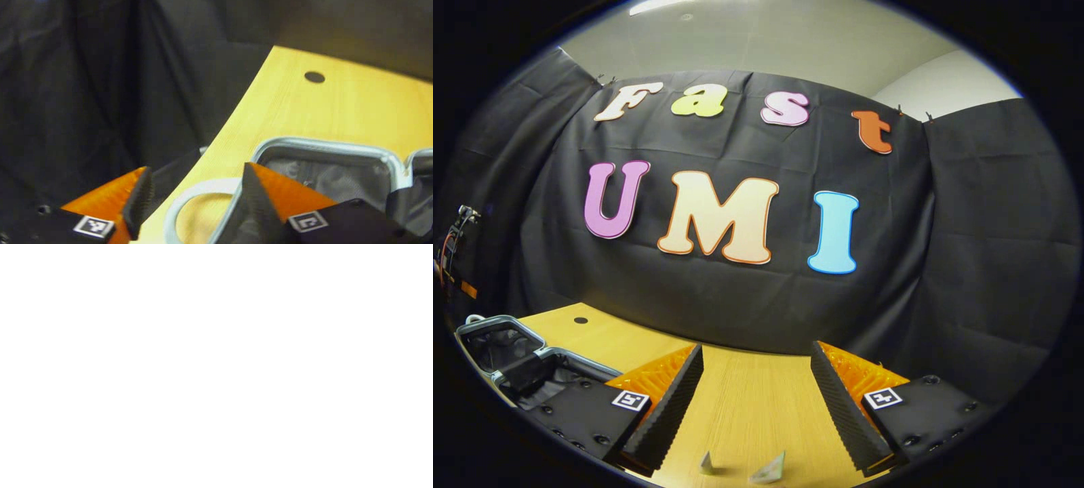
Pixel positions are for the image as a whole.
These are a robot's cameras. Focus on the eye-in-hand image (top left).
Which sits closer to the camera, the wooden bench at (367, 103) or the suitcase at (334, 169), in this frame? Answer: The suitcase, I think.
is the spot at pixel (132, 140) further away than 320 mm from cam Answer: yes
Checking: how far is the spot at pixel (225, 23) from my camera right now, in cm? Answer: The depth is 60 cm.
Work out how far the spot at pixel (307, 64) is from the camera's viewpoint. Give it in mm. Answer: Estimated at 498 mm.
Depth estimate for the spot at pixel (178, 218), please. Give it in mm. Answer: Looks like 249 mm.
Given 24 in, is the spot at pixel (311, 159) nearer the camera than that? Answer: yes
